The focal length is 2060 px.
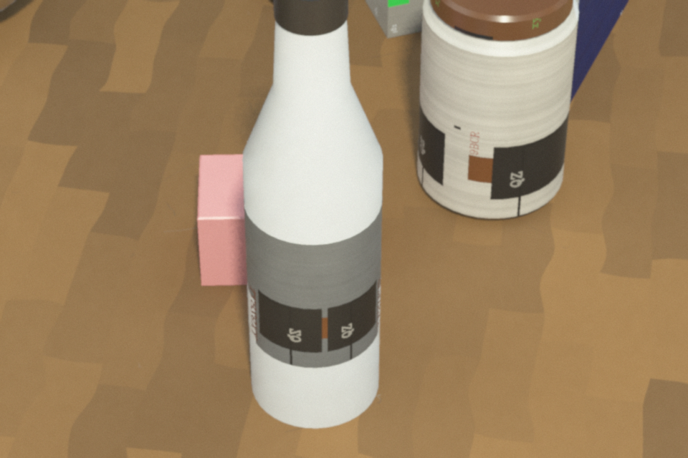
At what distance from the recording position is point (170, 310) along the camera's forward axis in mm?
1008

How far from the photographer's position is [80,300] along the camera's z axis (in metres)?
1.013

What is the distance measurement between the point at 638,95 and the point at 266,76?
0.677 ft

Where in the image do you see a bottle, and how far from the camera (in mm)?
(313, 227), 867 mm

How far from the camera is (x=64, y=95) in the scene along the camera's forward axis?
3.717ft

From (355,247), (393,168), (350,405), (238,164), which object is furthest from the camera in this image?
(393,168)

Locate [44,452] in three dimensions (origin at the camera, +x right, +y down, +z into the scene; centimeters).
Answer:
(-13.7, 10.2, 93.9)

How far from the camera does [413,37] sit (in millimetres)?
1173

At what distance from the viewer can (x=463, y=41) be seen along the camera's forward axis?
3.230ft

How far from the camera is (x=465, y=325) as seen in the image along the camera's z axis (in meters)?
1.001

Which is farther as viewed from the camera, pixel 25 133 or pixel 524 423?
pixel 25 133

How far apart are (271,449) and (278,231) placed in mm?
121

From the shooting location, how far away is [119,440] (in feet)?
3.099

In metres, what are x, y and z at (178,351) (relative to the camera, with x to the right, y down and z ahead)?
(-0.079, 0.059, 0.987)

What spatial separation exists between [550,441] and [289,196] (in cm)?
18.3

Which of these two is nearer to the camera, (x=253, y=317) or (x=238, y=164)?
(x=253, y=317)

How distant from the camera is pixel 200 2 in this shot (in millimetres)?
1198

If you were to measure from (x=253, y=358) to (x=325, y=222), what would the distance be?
0.358 ft
